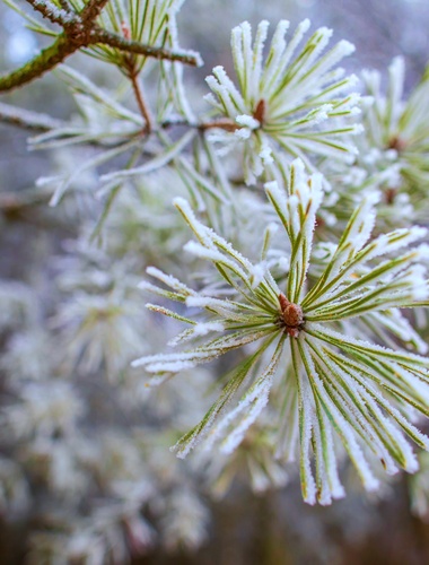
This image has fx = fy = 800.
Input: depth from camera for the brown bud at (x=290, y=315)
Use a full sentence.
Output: Relative to the camera, the brown bud at (x=290, y=315) sits at a depth of 20.9 centimeters.
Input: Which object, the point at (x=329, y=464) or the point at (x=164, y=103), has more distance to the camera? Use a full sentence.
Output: Given the point at (x=329, y=464) and the point at (x=164, y=103), the farther one from the lens is the point at (x=164, y=103).
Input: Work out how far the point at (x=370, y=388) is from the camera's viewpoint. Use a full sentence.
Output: From the viewpoint of this photo, the point at (x=370, y=388) is 20.2 centimeters away.
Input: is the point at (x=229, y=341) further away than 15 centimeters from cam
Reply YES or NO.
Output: YES
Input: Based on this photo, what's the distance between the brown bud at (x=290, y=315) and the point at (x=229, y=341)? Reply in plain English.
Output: Straight-line distance, the brown bud at (x=290, y=315) to the point at (x=229, y=341): 1.7 centimeters.
